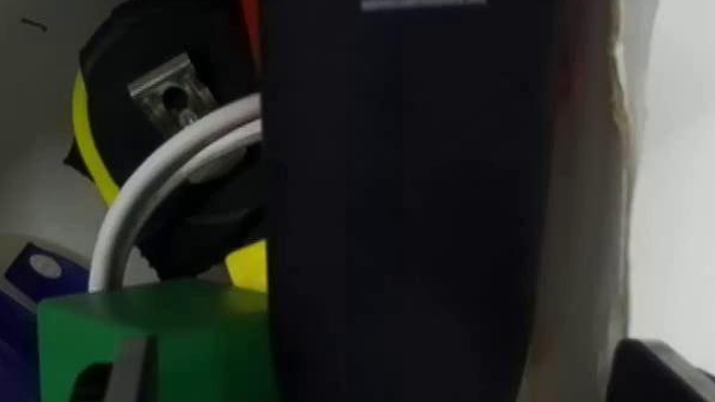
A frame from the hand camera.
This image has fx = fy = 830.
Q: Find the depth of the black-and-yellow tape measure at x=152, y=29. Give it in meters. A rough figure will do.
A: 0.21 meters.
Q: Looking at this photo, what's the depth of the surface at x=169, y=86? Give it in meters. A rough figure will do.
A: 0.21 meters.
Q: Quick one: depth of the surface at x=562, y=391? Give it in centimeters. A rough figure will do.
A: 19 centimeters.
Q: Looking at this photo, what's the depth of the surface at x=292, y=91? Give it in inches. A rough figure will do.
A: 6 inches.
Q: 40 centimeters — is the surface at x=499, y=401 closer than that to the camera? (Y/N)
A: Y.
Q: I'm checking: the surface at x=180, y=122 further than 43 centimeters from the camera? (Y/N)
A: N.
